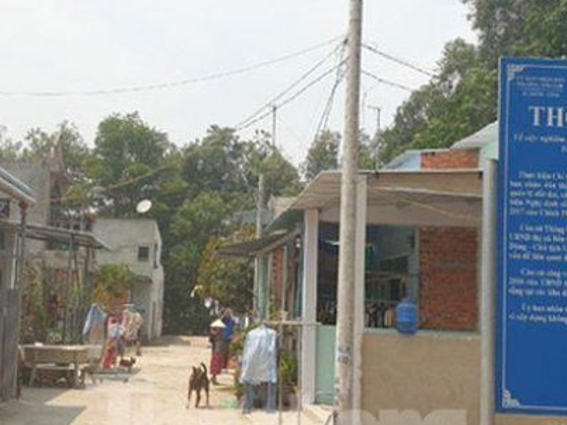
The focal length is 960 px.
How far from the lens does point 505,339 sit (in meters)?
5.25

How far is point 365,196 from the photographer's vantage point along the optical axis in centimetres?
1250

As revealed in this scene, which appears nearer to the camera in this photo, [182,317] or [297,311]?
[297,311]

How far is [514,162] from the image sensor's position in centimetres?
535

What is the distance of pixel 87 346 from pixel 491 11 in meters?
25.5

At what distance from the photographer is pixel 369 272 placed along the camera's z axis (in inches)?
683

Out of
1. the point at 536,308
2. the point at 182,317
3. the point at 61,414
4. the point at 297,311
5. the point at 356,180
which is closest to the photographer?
the point at 536,308

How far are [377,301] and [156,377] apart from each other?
668 centimetres

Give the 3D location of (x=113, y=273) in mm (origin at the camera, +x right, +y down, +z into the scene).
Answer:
(-6457, 2319, 36445)

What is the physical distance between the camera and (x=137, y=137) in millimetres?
59661

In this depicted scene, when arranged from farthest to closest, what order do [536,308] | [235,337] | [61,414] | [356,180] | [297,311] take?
[235,337] → [297,311] → [61,414] → [356,180] → [536,308]

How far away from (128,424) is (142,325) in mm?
26781

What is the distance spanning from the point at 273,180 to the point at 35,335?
107 feet

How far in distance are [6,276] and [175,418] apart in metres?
8.00

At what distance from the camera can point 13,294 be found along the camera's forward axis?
1553cm

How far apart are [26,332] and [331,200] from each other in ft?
36.2

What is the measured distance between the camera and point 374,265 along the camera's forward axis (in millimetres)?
18308

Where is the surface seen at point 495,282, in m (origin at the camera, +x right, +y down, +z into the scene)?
(1.17, 0.38, 5.29)

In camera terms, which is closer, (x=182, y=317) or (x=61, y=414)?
(x=61, y=414)

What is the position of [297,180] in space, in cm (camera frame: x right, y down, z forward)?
(84, -189, 5732)

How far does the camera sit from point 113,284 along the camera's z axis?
118 ft

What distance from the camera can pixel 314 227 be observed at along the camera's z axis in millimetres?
14841
